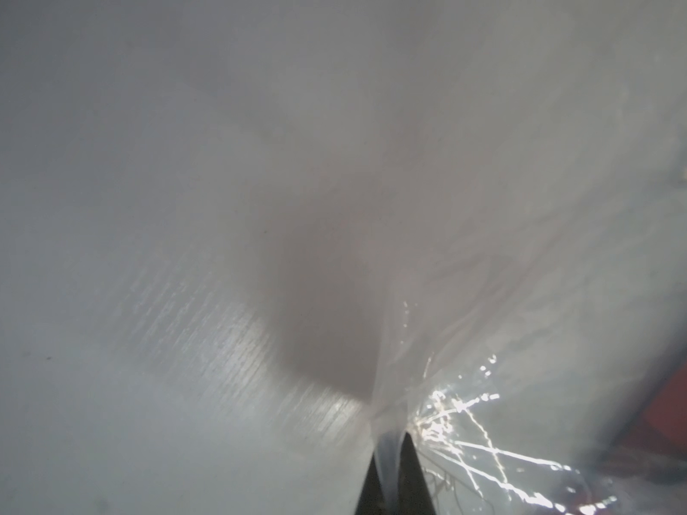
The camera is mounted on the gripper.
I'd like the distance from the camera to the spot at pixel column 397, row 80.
About 8.3 centimeters.
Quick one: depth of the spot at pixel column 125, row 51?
About 8.0 centimeters.
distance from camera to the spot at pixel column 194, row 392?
About 10.1 centimeters.
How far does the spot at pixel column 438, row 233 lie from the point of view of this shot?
About 9.4 centimeters.
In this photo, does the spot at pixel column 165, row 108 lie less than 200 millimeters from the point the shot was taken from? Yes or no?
Yes.
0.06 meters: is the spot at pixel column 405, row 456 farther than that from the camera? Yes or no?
Yes.
